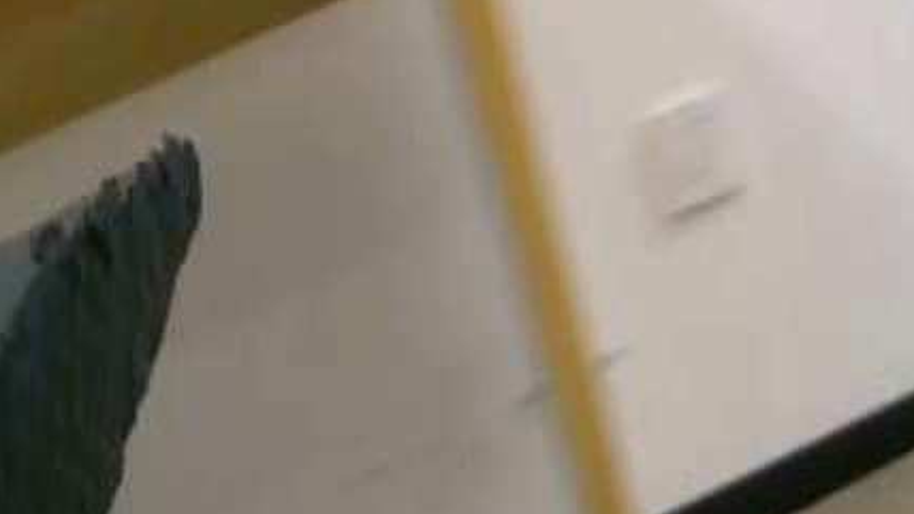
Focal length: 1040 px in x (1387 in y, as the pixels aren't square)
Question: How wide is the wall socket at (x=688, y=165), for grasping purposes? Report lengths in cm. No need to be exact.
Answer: 11 cm.

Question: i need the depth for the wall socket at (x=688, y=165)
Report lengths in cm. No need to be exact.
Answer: 113 cm.

